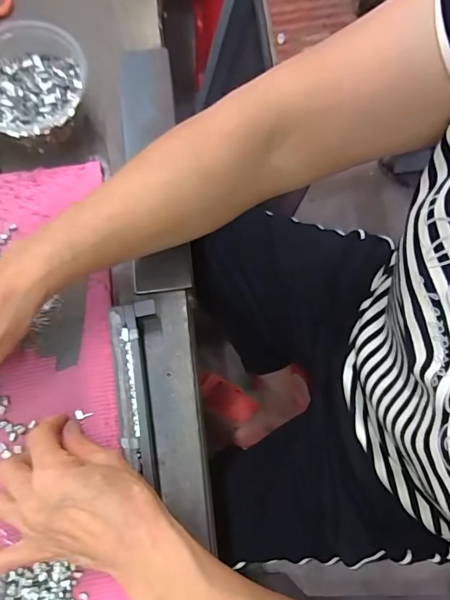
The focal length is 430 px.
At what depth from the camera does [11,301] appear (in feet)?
0.946

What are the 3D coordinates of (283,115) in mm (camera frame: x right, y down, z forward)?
(40, -115, 322)

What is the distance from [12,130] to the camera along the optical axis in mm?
398

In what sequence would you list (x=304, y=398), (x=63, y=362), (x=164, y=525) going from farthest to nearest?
(x=304, y=398) > (x=63, y=362) > (x=164, y=525)

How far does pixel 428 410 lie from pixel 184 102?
131.7 centimetres

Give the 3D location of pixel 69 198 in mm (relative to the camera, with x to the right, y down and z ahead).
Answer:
(-139, -82, 410)

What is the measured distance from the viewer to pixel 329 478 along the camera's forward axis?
0.539 metres

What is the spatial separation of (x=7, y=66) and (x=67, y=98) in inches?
2.70

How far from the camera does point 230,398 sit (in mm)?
978

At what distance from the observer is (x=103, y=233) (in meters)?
0.309

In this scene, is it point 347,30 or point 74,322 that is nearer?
point 347,30

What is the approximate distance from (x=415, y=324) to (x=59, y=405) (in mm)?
276

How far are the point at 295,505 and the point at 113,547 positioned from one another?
0.371 metres

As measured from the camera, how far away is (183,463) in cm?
32.7

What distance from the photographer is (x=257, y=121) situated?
0.322 meters

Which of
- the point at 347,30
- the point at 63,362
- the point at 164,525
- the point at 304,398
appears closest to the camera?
the point at 164,525

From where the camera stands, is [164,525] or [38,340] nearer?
[164,525]

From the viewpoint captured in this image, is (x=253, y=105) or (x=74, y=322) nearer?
(x=253, y=105)

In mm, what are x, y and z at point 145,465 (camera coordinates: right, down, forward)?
(-60, 129, 304)

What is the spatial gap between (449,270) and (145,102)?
1.046 ft

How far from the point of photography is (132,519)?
23.6cm

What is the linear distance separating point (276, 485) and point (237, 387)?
461 millimetres

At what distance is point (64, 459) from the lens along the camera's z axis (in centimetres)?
25.5
